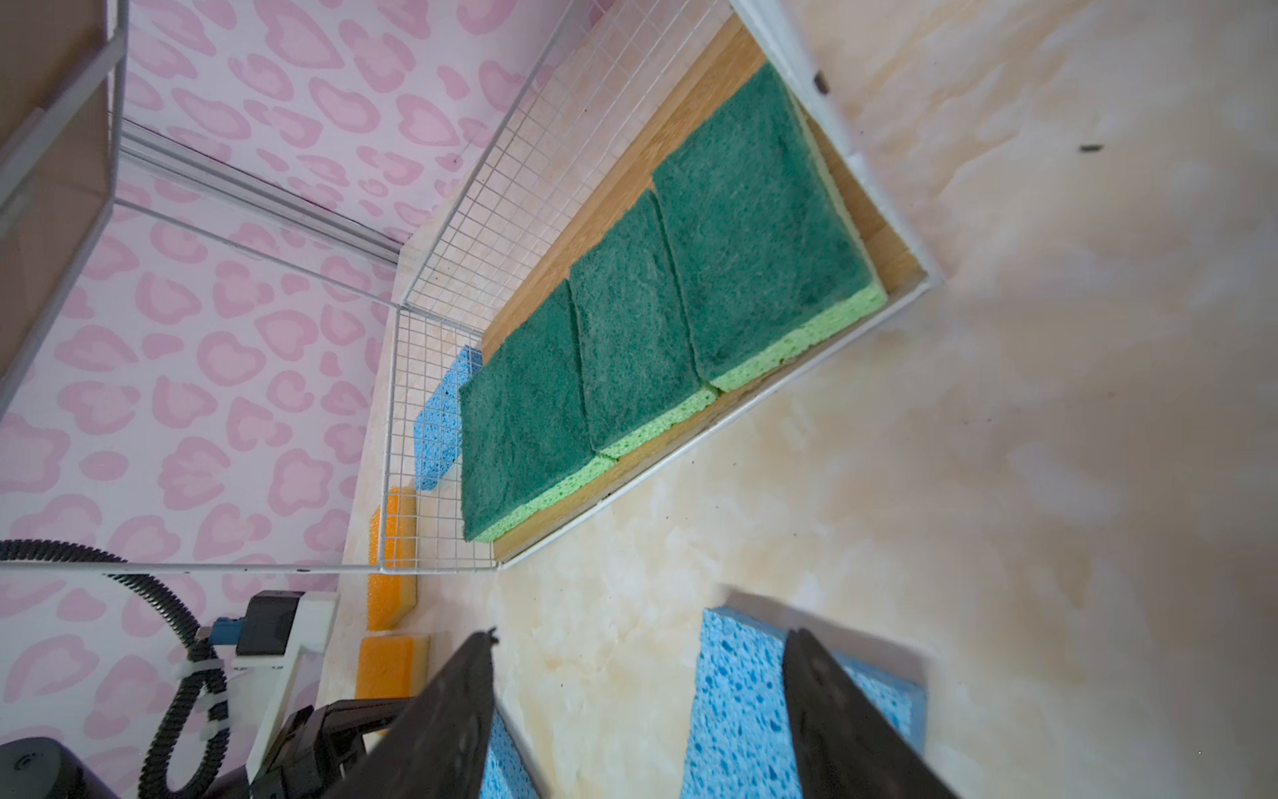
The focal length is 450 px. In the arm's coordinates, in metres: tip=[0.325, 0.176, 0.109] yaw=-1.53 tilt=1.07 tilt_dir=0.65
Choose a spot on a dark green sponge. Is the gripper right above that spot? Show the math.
Dark green sponge: at (645, 389)
Spot straight below the gripper: (834, 618)
Offset right in the image ~ -0.058 m
Offset up in the image ~ 0.089 m
Image right, in the arm's axes = (cos(yaw), sin(yaw)) = (cos(-1.53), sin(-1.53)) = (0.041, -0.999)
Image up, in the arm's axes = (-sin(yaw), cos(yaw)) = (0.999, 0.041)
Move = offset right * image right + offset up * image up = -0.058 * (0.041, -0.999) + 0.089 * (0.999, 0.041) = (0.087, 0.062) m
Target = tip + move = (0.325, 0.176) + (0.087, 0.062) = (0.412, 0.238) m
Distance to move = sqrt(0.087**2 + 0.062**2) = 0.107 m
Lined up (within 0.02 m)? 0.107 >= 0.02, so no
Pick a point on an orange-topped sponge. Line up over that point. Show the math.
Orange-topped sponge: at (393, 589)
Spot straight below the gripper: (834, 618)
Offset right in the image ~ -0.402 m
Offset up in the image ~ 0.000 m
Image right, in the arm's axes = (cos(yaw), sin(yaw)) = (cos(-1.53), sin(-1.53)) = (0.041, -0.999)
Image up, in the arm's axes = (-sin(yaw), cos(yaw)) = (0.999, 0.041)
Move = offset right * image right + offset up * image up = -0.402 * (0.041, -0.999) + 0.000 * (0.999, 0.041) = (-0.016, 0.402) m
Target = tip + move = (0.325, 0.176) + (-0.016, 0.402) = (0.309, 0.578) m
Distance to move = sqrt((-0.016)**2 + 0.402**2) = 0.402 m
Lined up to begin with (within 0.02 m)? 0.402 >= 0.02, so no
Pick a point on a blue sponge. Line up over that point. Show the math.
Blue sponge: at (436, 428)
Spot straight below the gripper: (834, 618)
Offset right in the image ~ -0.348 m
Offset up in the image ~ 0.135 m
Image right, in the arm's axes = (cos(yaw), sin(yaw)) = (cos(-1.53), sin(-1.53)) = (0.041, -0.999)
Image up, in the arm's axes = (-sin(yaw), cos(yaw)) = (0.999, 0.041)
Move = offset right * image right + offset up * image up = -0.348 * (0.041, -0.999) + 0.135 * (0.999, 0.041) = (0.121, 0.353) m
Target = tip + move = (0.325, 0.176) + (0.121, 0.353) = (0.446, 0.529) m
Distance to move = sqrt(0.121**2 + 0.353**2) = 0.373 m
Lined up to begin with (within 0.02 m)? 0.373 >= 0.02, so no
